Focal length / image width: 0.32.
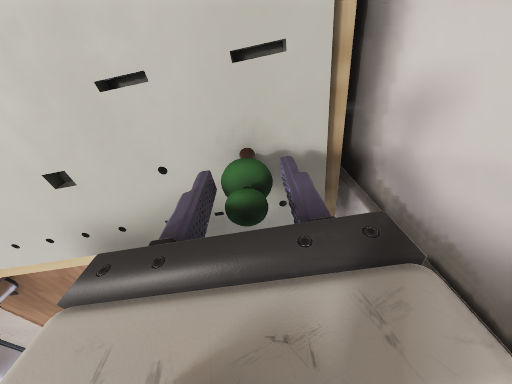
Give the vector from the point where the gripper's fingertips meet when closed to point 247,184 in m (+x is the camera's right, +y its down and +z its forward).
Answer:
(0.002, 0.010, -0.025)

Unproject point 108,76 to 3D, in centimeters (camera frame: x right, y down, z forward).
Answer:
(-11.5, -9.0, 14.2)

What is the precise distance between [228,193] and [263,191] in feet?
0.09

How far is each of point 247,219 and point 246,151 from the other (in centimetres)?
8.7

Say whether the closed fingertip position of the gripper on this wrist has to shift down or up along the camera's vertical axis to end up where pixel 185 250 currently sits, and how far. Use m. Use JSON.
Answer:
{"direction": "down", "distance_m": 0.036}

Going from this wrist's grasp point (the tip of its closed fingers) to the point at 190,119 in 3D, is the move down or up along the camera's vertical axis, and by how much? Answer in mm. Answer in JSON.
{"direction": "up", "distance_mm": 50}

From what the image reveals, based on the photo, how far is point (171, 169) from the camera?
190mm

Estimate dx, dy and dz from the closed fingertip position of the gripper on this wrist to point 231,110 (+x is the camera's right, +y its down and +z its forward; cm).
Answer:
(-1.4, -5.6, 0.7)

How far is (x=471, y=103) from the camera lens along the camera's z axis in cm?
10.2

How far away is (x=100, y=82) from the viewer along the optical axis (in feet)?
0.49

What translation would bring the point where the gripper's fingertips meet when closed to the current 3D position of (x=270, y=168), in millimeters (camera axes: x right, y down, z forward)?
(23, -10, 42)

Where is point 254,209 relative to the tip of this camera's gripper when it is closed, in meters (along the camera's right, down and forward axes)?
(0.007, 0.025, -0.045)

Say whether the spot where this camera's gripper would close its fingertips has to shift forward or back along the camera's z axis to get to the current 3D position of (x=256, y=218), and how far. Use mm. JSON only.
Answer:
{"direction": "back", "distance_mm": 41}

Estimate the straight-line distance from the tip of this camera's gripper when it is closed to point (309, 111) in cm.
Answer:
8.0

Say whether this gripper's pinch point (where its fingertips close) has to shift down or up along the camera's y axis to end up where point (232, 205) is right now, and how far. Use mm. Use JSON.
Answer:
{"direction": "down", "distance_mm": 23}

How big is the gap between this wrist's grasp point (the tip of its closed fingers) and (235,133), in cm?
4.6

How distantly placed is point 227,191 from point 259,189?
0.078 feet

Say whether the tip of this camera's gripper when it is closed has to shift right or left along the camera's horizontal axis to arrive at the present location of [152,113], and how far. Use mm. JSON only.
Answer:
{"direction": "left", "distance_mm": 82}

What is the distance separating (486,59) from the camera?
0.09m

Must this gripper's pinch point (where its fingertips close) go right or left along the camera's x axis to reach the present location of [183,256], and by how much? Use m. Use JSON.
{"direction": "left", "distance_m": 0.018}
